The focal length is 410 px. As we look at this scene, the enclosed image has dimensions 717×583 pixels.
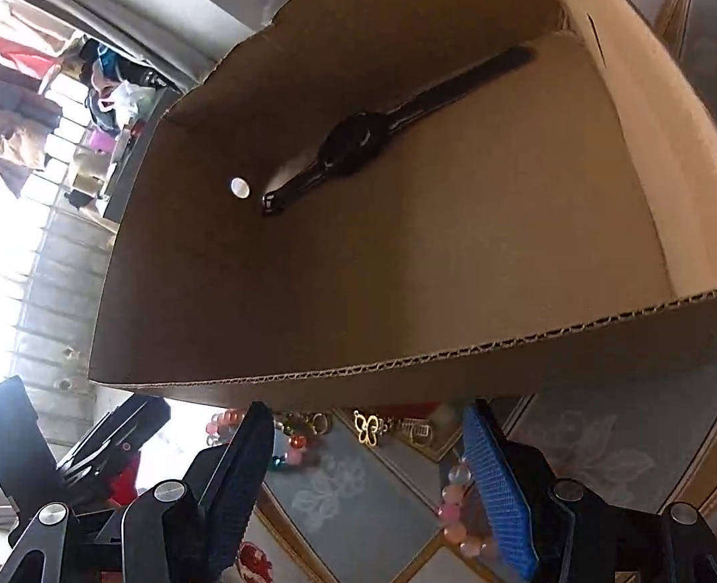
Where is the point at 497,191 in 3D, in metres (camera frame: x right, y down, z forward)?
(0.071, -0.052, 0.200)

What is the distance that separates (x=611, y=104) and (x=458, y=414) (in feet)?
0.59

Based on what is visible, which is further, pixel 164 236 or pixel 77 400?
pixel 77 400

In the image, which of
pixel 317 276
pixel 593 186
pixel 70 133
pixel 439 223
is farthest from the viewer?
pixel 70 133

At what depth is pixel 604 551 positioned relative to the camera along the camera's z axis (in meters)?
0.05

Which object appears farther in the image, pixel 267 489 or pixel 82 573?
pixel 267 489

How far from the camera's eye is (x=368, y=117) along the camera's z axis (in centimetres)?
26.9

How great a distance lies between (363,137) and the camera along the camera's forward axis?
0.864 ft

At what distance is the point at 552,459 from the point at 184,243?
10.10 inches

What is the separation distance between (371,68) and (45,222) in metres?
2.38

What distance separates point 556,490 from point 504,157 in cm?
17.9

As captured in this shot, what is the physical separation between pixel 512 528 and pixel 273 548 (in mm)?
230

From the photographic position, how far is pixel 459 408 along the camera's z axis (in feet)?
0.63

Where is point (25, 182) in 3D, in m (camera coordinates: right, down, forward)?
(-1.839, -0.625, 1.668)

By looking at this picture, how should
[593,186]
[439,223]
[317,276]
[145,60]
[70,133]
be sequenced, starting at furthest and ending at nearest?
1. [70,133]
2. [145,60]
3. [317,276]
4. [439,223]
5. [593,186]

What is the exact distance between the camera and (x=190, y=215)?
0.28m

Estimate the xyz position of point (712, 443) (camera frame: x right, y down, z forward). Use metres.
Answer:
(0.140, 0.059, 0.110)

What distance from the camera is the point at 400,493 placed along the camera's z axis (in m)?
0.20

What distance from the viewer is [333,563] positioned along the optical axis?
0.673 feet

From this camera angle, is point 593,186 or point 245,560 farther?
point 245,560

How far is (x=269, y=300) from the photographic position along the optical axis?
0.929ft

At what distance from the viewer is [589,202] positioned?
0.548ft

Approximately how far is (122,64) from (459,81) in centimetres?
191.3
